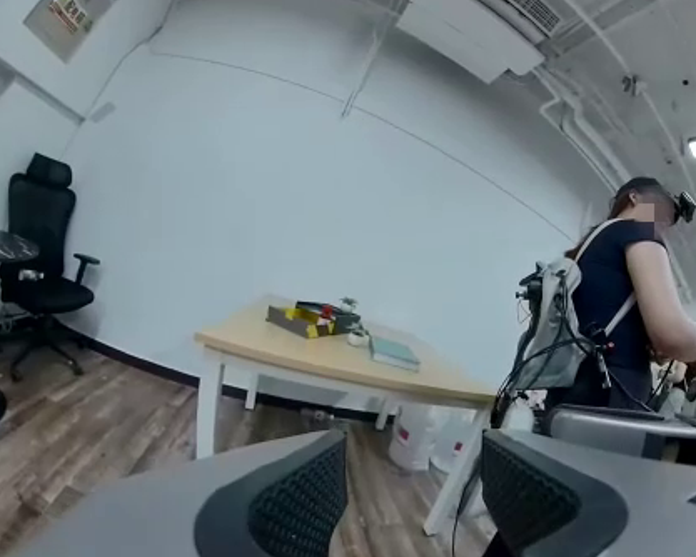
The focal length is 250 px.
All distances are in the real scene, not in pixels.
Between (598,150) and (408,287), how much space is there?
2.176 meters

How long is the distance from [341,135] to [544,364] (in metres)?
1.775

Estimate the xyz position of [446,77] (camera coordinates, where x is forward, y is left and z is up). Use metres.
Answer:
(1.721, -0.709, 1.716)

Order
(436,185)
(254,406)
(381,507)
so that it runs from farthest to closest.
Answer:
(436,185) > (254,406) > (381,507)

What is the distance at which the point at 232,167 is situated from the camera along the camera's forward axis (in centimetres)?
159.3

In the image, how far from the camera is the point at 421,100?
5.625 ft

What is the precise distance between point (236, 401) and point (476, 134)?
2.720m

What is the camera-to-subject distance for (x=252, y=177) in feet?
5.293

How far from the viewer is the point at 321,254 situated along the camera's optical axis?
168.6 centimetres

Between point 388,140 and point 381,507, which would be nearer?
point 381,507

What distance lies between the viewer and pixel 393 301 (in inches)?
69.17

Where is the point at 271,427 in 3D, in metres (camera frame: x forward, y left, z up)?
(1.429, 0.513, -0.899)

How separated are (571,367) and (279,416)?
1.683 meters

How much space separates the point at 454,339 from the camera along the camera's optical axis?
1.833 metres

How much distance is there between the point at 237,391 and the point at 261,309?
35.10 inches

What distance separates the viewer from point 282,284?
1666 millimetres

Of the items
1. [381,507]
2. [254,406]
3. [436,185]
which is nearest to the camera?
[381,507]

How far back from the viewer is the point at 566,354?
1.459 ft

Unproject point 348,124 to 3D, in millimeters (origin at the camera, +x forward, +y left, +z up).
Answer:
(1666, 42, 1076)

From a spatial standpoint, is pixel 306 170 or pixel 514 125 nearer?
pixel 306 170

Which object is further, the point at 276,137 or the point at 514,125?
the point at 514,125

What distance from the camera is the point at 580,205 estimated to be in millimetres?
1954

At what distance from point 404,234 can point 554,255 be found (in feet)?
5.295
